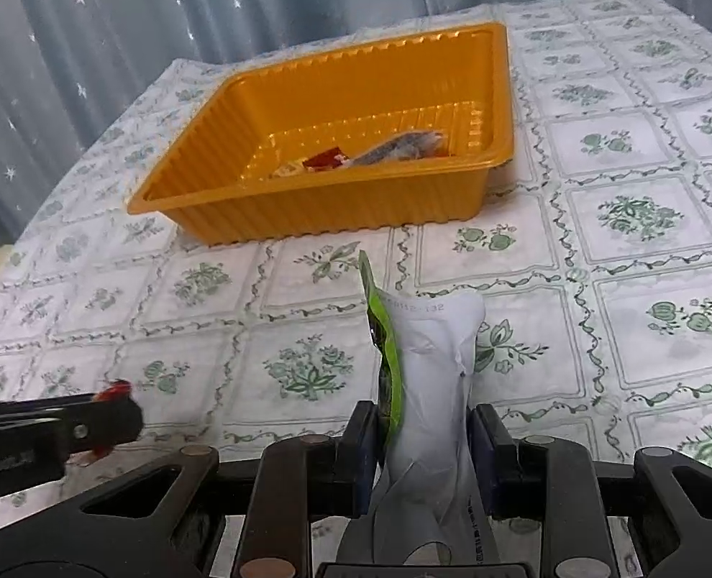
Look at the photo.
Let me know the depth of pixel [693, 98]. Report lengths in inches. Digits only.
14.2
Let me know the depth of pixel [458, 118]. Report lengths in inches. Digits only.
17.0
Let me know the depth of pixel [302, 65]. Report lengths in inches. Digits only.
18.4
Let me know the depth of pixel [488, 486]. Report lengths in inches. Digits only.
3.7
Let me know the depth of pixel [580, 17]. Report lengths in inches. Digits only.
22.2
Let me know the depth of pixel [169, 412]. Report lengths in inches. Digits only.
11.8
